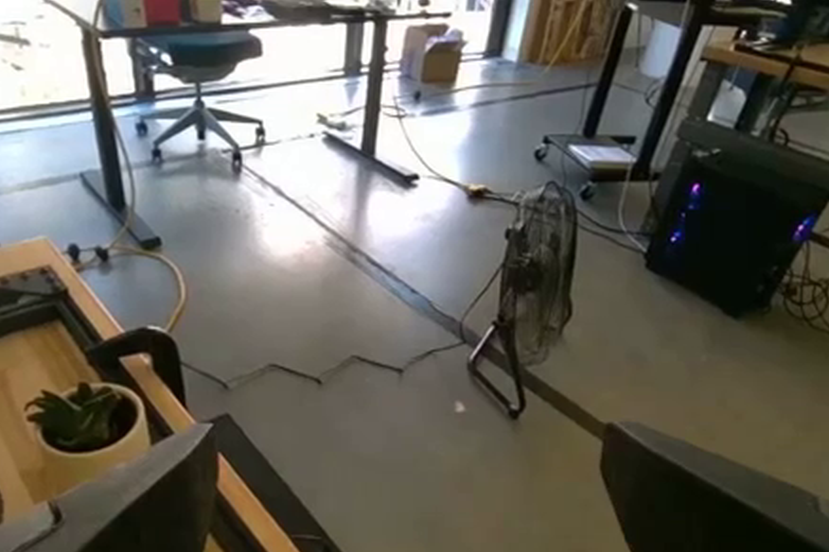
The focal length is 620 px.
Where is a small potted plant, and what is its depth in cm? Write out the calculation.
Location: (89, 420)
Edges: (43, 445), (144, 414)
Apparent size = √((144 - 43)² + (445 - 414)²) = 106 px
Physical size ≈ 7.1 cm
Depth = focal length × physical size / apparent size = 620 × 7.1 / 106 = 41.5 cm
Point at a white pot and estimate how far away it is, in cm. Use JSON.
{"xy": [72, 467], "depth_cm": 42.5}
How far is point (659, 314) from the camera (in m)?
2.39
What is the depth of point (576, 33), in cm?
542.7
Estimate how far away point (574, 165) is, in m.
3.35
